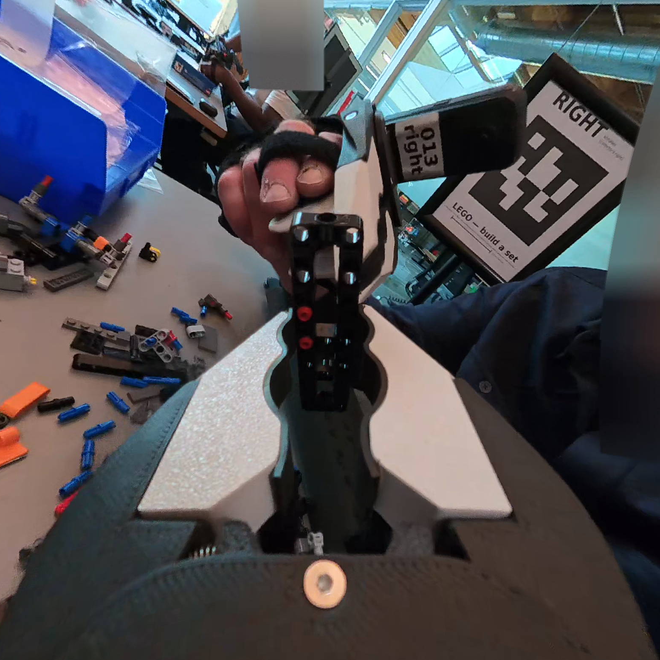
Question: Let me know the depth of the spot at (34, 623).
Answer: 46 millimeters

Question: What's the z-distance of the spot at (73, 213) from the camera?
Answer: 293 millimeters

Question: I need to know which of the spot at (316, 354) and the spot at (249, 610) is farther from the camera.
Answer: The spot at (316, 354)

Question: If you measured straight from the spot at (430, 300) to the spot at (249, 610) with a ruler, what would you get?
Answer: 2579 millimeters

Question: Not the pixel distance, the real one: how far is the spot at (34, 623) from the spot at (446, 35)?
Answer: 5070 millimeters

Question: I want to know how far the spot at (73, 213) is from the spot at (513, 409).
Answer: 467 millimeters

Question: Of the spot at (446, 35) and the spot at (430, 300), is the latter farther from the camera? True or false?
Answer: False

